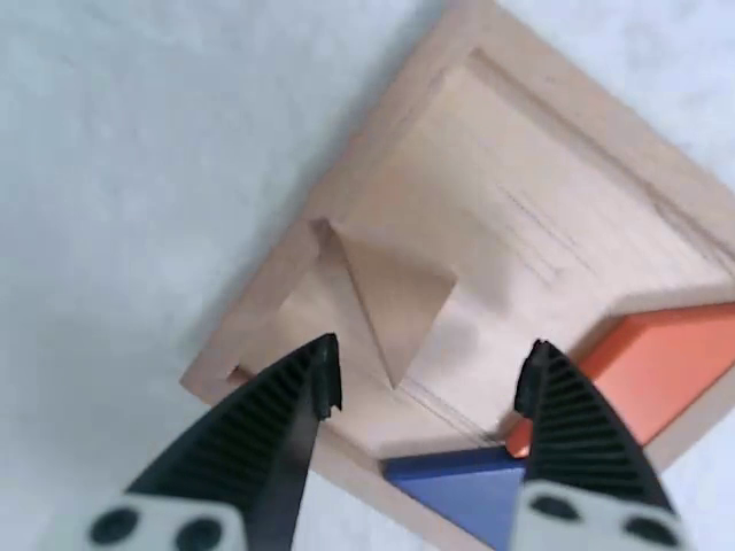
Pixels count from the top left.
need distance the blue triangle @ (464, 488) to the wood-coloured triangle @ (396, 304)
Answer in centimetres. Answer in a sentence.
The distance from the blue triangle @ (464, 488) to the wood-coloured triangle @ (396, 304) is 5.5 cm.
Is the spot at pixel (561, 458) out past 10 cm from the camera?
No.
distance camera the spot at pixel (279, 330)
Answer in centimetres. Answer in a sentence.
The distance from the camera to the spot at pixel (279, 330) comes out to 14.0 cm.
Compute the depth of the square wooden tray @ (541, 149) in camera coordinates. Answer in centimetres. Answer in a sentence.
From where the picture was taken, the square wooden tray @ (541, 149) is about 12.6 cm away.
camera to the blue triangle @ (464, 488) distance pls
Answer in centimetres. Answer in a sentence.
The blue triangle @ (464, 488) lies at roughly 14.3 cm from the camera.
